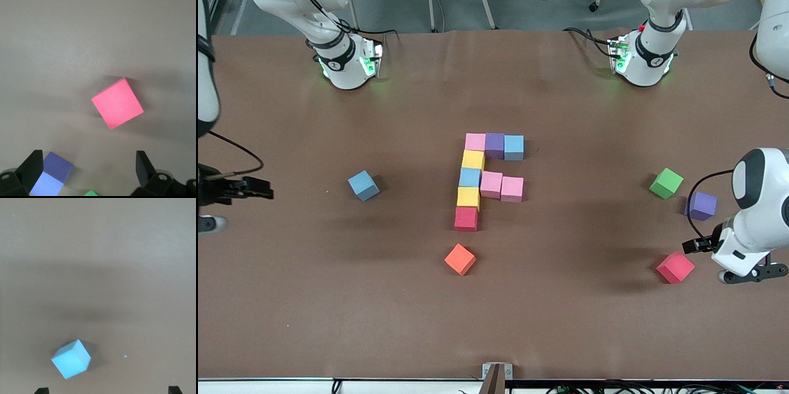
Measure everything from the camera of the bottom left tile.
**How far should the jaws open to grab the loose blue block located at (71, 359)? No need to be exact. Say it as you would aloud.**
Eight centimetres.

